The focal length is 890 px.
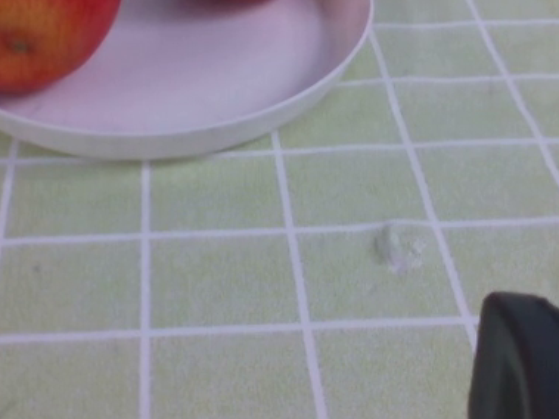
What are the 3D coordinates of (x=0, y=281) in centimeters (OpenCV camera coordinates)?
(-8.9, 2.3, 28.2)

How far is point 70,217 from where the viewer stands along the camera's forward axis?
0.303m

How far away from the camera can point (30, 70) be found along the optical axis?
31.7cm

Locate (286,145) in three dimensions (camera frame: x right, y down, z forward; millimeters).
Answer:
(3, -24, 334)

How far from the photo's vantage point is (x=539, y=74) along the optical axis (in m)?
0.371

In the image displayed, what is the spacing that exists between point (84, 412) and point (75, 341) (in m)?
0.025

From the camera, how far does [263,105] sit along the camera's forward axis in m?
0.345

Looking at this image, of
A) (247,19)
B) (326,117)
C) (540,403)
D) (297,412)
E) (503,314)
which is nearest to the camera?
(540,403)

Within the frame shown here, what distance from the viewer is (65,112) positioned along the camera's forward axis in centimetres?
33.7

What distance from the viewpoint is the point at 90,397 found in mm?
254

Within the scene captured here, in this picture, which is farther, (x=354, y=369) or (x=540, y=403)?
(x=354, y=369)

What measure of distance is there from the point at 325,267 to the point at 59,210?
0.094 metres

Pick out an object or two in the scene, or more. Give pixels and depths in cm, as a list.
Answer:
- white plate (188, 87): 35.1 cm

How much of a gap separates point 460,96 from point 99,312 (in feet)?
0.561

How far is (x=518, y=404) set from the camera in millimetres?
92

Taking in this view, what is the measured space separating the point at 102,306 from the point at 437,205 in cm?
12.0

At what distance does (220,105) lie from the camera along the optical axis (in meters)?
0.345

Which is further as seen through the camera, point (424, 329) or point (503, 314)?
point (424, 329)
